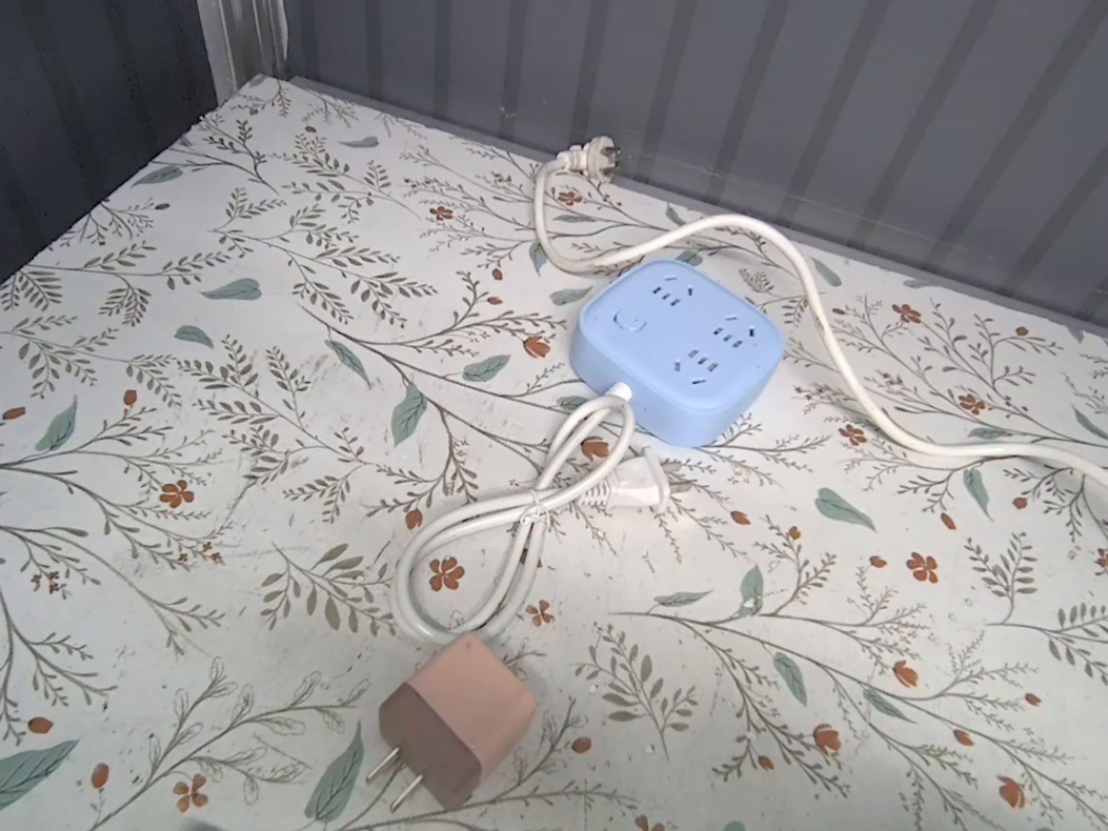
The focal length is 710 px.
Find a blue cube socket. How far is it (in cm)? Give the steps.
Pixel: (673, 336)
Edges: (603, 291), (747, 408)
Span in pixels = √((747 - 603)² + (408 - 291)²) = 186 px
Physical span ≈ 10.0 cm
Distance = focal length · physical span / span in pixels = 710 · 10.0 / 186 = 38.2 cm
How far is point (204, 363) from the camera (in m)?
0.372
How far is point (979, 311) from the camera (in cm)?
48.1
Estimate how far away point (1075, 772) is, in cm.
30.1
